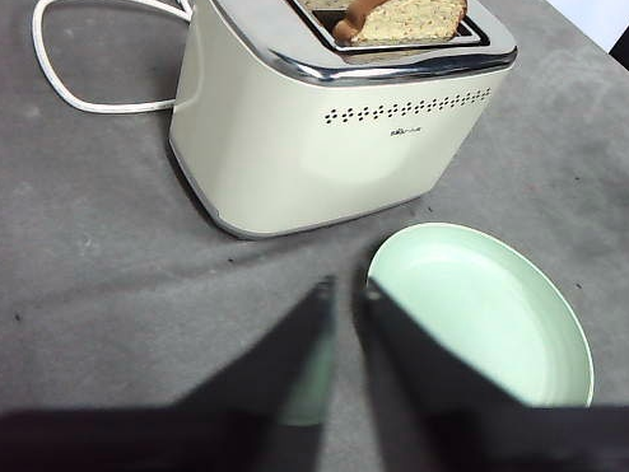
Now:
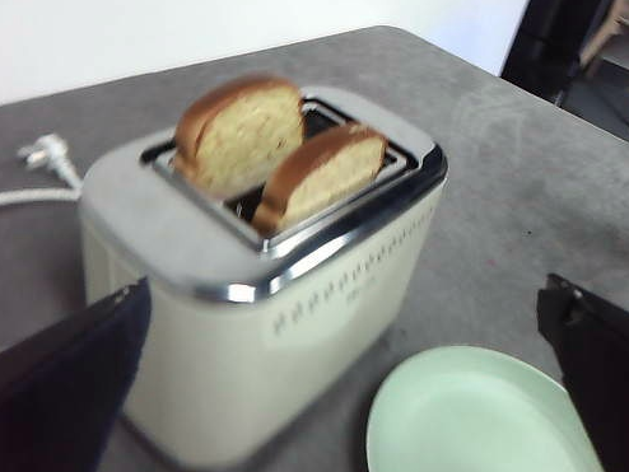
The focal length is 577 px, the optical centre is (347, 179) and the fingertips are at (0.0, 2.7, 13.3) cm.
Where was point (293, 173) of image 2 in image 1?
out of view
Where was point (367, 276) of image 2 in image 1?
[414, 121]
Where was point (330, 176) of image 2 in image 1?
[408, 15]
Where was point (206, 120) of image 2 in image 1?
out of view
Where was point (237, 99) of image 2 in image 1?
out of view
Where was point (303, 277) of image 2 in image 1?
[361, 81]
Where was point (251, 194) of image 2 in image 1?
[336, 13]
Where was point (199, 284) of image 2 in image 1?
[276, 52]
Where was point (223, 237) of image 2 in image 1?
[305, 30]
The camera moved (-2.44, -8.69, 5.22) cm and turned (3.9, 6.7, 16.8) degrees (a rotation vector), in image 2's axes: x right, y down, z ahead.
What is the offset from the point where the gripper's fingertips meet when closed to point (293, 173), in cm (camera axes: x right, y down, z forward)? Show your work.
Same point in image 1: out of view, so can't triangulate
Estimated depth: about 32.9 cm
Right of the camera = (x - centre x) * depth / focal length = (293 - 347) * 32.9 / 577 = -3.1 cm
Down from the camera = (y - centre y) * depth / focal length = (173 - 179) * 32.9 / 577 = -0.3 cm
From the fingertips = (right, down, depth) - fingertips = (-3.1, -0.3, 32.9) - (0.0, 2.7, 13.3) = (-3.1, -3.0, 19.6) cm
Between the fingers? no
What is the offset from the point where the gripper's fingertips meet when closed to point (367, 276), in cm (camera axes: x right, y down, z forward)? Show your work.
Same point in image 1: (414, 121)
Lens distortion: small
Corrected for the turn = (414, 121) rotated by (-3.9, -6.7, -16.8) degrees = (333, 153)
Disparity in y = 153 - 276 = -123 px
Pixels from centre = 153 - 179 = -26 px
Depth = (focal length * move down - pixels from centre * move ahead) / disparity = (577 * (-8.69) - (-26) * 5.22) / (-123) = (-5014.13 - (-135.72)) / (-123) = -4878.41 / (-123) = 39.7 cm
Right of the camera = (x - centre x) * depth / focal length = (367 - 347) * 39.7 / 577 = 1.4 cm
Down from the camera = (y - centre y) * depth / focal length = (276 - 179) * 39.7 / 577 = 6.7 cm
From the fingertips = (right, down, depth) - fingertips = (1.4, 6.7, 39.7) - (0.0, 2.7, 13.3) = (1.4, 4.0, 26.4) cm
Between the fingers? no
